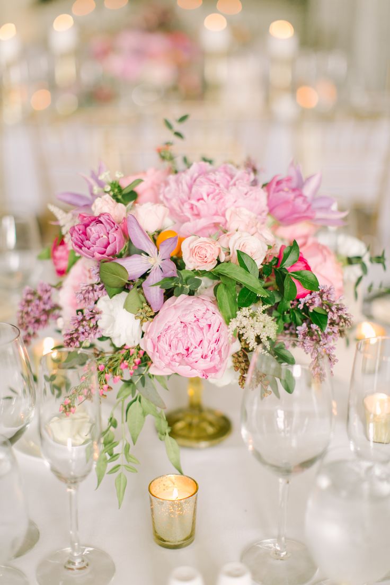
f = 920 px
### The gold mercury glass votive at pixel column 173, row 510 — how wide is it in reality? Give it in millimetres. No need to be exact. Just the number.
45

### What's the overall length of the pink peony at pixel column 210, row 197? Give it in millimetres. No need to be exact. Just the number.
111

### Let me know the depth of the pink peony at pixel column 210, row 197. Give it in millimetres. No need to be exact. Just the number.
1015

